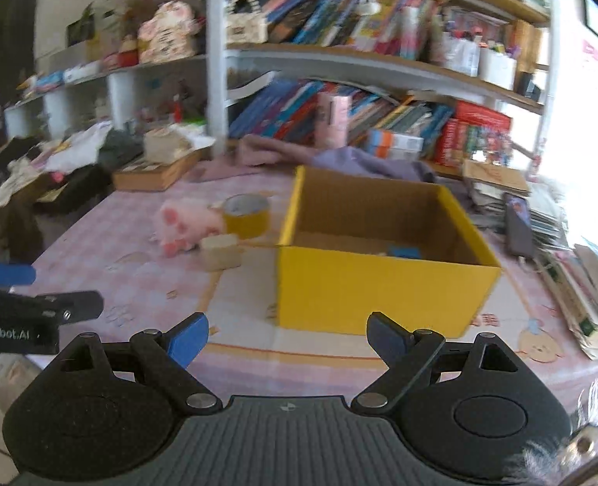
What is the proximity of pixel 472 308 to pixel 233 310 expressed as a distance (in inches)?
11.39

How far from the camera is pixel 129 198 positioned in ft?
1.872

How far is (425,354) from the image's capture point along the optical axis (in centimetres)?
7.6

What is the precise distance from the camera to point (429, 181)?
0.675 m

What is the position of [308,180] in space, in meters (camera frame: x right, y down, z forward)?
(0.016, -0.097, 0.443)

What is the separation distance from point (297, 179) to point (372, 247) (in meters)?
0.175

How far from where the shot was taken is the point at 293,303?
30.1cm

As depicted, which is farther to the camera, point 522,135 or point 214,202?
point 522,135

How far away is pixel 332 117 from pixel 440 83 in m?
0.436

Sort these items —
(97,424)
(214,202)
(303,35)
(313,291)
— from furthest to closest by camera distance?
(303,35) > (214,202) > (313,291) > (97,424)

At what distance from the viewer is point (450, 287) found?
0.275 metres

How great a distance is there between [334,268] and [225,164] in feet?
1.605

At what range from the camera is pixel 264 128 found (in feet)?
2.592

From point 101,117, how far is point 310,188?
2.943 ft

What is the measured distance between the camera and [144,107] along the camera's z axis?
0.908m

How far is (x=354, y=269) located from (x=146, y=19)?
3.225ft

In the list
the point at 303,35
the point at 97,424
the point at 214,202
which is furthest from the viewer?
the point at 303,35

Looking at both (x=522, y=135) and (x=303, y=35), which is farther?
(x=522, y=135)

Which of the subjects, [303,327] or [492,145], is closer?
[303,327]

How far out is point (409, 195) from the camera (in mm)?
440

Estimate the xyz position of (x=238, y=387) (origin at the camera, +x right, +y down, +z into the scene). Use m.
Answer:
(-0.061, 0.148, 0.269)

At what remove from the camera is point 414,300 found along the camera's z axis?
0.289 metres

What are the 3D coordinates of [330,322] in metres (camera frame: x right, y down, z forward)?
(0.036, 0.089, 0.315)
